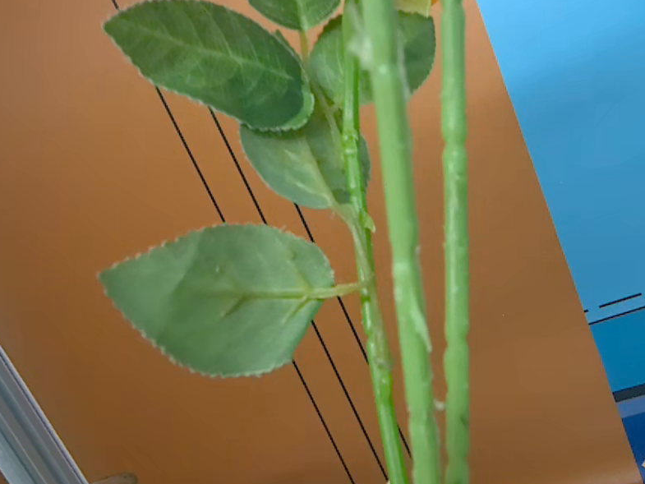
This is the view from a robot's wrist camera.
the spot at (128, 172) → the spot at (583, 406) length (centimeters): 45.6
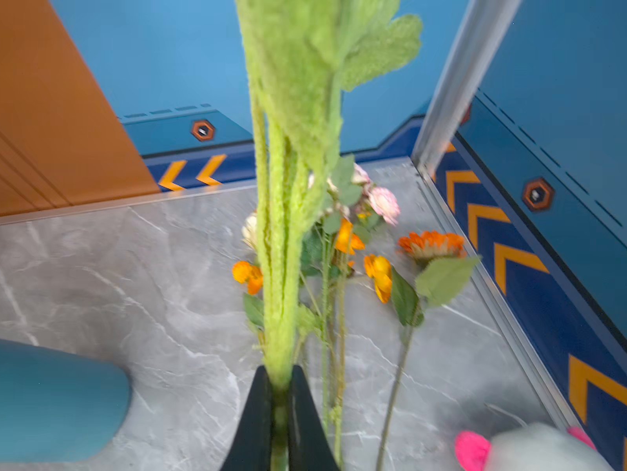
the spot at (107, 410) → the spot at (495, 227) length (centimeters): 61.2
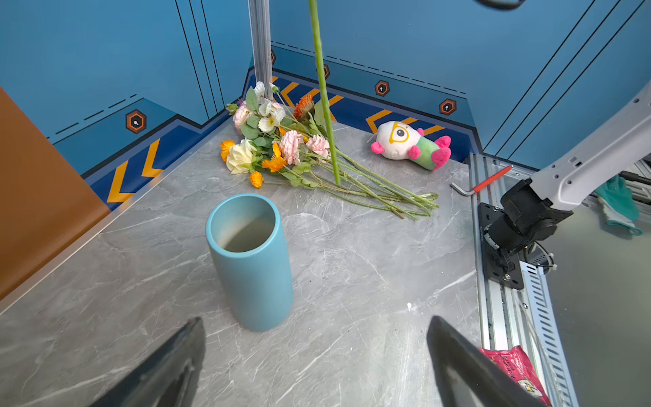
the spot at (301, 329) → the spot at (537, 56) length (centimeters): 75.4
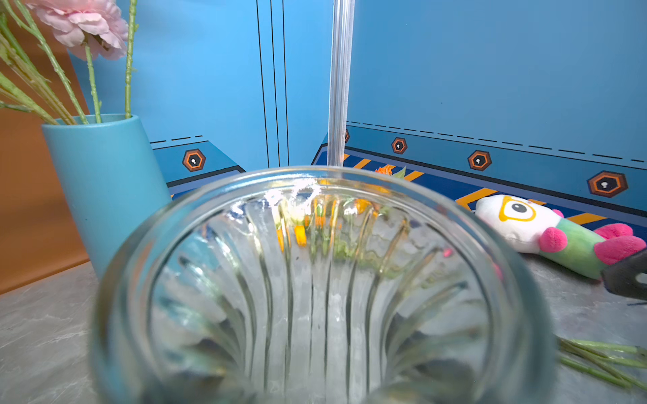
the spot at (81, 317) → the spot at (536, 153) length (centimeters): 79.7
